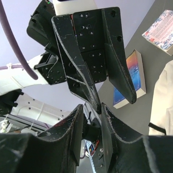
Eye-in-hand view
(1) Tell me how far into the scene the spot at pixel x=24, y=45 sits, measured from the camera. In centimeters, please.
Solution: 70.3 cm.
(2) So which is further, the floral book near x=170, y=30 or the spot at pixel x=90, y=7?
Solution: The floral book near x=170, y=30.
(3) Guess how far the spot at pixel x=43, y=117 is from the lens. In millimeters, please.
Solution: 484 mm.
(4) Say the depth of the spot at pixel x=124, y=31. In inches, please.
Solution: 30.0 in.
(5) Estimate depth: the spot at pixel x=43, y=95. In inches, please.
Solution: 32.1 in.
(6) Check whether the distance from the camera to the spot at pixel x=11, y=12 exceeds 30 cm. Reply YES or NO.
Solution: YES.
